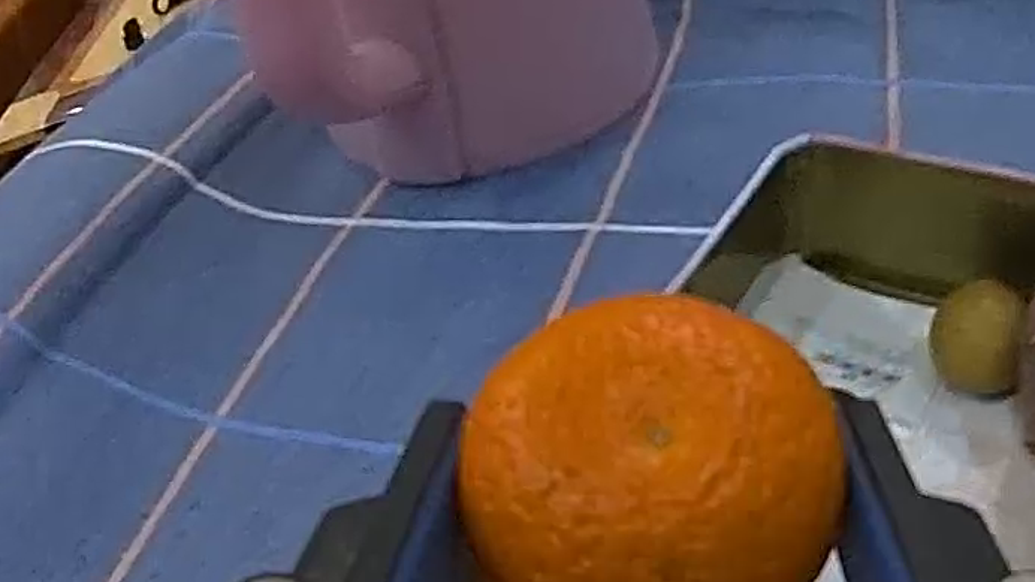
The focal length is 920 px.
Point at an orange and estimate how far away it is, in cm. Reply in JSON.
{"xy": [655, 455], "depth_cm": 9.3}
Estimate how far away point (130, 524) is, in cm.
20.0
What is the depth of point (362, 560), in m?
0.084
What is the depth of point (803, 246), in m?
0.243
